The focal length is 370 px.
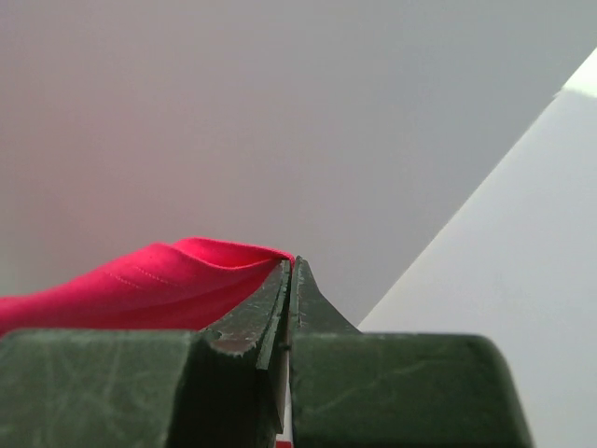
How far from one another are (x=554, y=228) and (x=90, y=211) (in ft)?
2.268

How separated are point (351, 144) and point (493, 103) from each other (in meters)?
0.214

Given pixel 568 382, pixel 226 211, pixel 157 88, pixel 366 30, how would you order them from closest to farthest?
1. pixel 568 382
2. pixel 366 30
3. pixel 157 88
4. pixel 226 211

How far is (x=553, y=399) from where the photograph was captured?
351 mm

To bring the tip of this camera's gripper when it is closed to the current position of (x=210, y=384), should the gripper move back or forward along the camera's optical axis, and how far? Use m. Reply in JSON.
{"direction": "back", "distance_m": 0.109}

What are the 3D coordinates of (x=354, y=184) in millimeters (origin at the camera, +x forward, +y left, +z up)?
(596, -79, 61)

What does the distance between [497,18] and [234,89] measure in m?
0.367

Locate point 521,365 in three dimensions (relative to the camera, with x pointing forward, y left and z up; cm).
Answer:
(39.7, -23.6, -15.7)

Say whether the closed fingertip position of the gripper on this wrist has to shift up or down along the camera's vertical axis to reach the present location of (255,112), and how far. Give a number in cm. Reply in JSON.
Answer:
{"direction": "up", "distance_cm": 18.1}

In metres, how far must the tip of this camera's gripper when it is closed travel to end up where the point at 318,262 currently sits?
0.519

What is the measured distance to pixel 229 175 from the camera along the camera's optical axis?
591mm

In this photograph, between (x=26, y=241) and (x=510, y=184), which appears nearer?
(x=510, y=184)

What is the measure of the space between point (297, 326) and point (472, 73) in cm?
54.5

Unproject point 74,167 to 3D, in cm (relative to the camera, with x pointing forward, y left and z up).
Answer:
(58.6, 37.3, 8.8)

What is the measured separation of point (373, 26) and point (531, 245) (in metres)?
0.350

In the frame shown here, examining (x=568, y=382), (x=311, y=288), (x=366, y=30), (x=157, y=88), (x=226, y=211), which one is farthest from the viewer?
(x=226, y=211)

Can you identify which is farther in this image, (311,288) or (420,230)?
(420,230)

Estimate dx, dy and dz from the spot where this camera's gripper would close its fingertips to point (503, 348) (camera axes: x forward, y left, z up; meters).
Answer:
(0.276, -0.236, -0.129)

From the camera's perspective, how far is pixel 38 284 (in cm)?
68.9

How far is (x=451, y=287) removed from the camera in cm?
54.4

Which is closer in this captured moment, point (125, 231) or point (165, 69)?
point (165, 69)

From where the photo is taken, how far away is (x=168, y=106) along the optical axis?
0.543 meters

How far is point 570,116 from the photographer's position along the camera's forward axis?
49.1cm

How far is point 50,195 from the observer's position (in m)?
0.608

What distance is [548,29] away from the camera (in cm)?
48.2

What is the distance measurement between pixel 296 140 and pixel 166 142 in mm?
201

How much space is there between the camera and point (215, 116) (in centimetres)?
54.9
